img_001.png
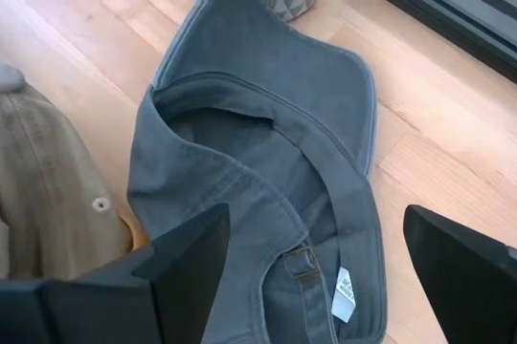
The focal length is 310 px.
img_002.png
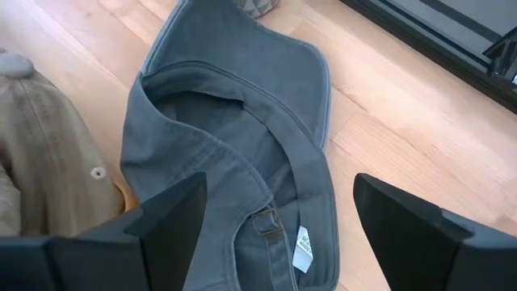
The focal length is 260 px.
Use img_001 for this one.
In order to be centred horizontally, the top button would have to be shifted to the right.
